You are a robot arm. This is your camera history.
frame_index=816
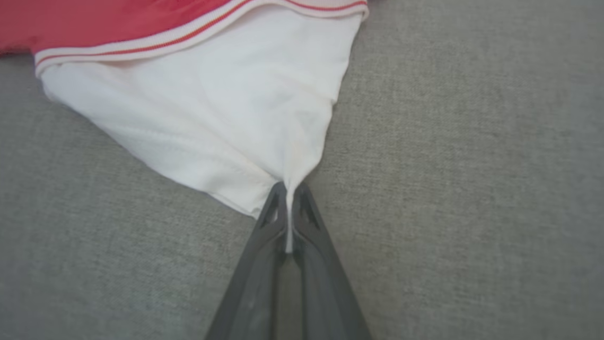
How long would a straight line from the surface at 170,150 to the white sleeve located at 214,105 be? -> 0.030 metres
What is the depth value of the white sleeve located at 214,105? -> 0.128 metres
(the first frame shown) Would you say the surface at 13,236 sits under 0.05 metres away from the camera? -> no
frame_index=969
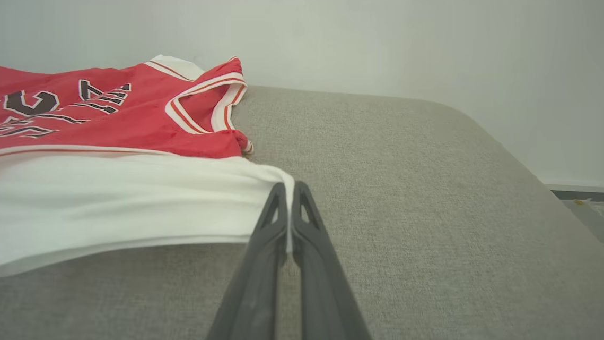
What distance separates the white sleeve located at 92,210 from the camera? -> 0.115 metres
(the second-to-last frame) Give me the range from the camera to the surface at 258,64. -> 0.133 metres
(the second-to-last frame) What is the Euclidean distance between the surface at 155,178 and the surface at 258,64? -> 0.074 metres
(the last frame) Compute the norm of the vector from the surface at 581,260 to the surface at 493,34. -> 0.510 metres
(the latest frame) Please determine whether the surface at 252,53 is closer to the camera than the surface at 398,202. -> no
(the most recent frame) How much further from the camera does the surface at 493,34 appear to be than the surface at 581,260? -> 0.337 metres
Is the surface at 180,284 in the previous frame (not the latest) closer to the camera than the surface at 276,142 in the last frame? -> yes
